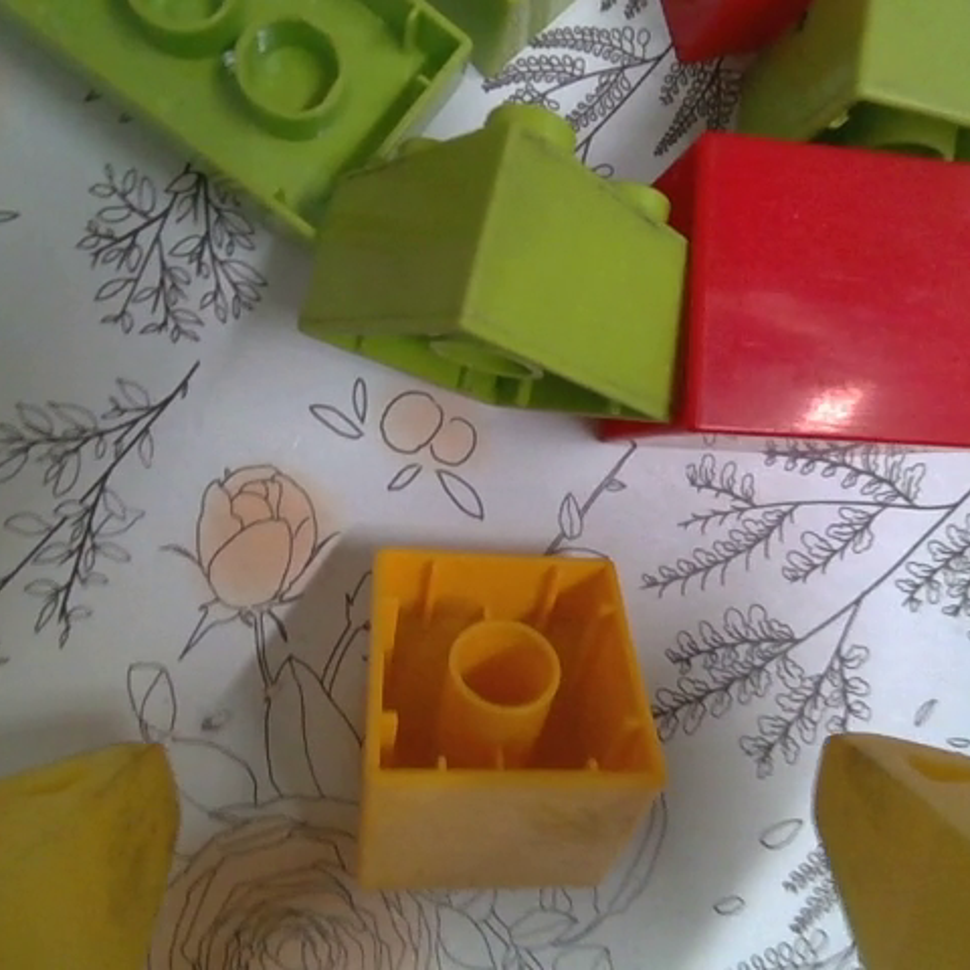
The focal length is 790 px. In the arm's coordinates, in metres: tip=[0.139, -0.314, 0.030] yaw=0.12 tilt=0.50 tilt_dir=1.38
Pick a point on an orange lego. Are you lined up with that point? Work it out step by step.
Orange lego: pixel (512, 756)
Where the gripper would land: (496, 774)
Offset right in the picture ≈ 0.002 m
Offset up in the picture ≈ 0.002 m
Picture right, in the arm's axes = (cos(yaw), sin(yaw)) = (cos(0.12), sin(0.12)) = (0.993, 0.120)
Picture up, in the arm's axes = (-sin(yaw), cos(yaw)) = (-0.120, 0.993)
Move = offset right × picture right + offset up × picture up = 0.002 × (0.993, 0.120) + 0.002 × (-0.120, 0.993) = (0.002, 0.002) m
Target = tip + move = (0.139, -0.314) + (0.002, 0.002) = (0.141, -0.312) m
Length of the move = √(0.002² + 0.002²) = 0.003 m
Lined up (within 0.02 m)? 0.003 < 0.02, so yes
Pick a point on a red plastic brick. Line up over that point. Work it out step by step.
Red plastic brick: pixel (853, 273)
Where the gripper would land: (496, 774)
Offset right in the picture ≈ 0.037 m
Offset up in the picture ≈ 0.057 m
Picture right, in the arm's axes = (cos(yaw), sin(yaw)) = (cos(0.12), sin(0.12)) = (0.993, 0.120)
Picture up, in the arm's axes = (-sin(yaw), cos(yaw)) = (-0.120, 0.993)
Move = offset right × picture right + offset up × picture up = 0.037 × (0.993, 0.120) + 0.057 × (-0.120, 0.993) = (0.030, 0.061) m
Target = tip + move = (0.139, -0.314) + (0.030, 0.061) = (0.169, -0.253) m
Length of the move = √(0.030² + 0.061²) = 0.068 m
Lined up already (within 0.02 m)? 0.068 ≥ 0.02, so no
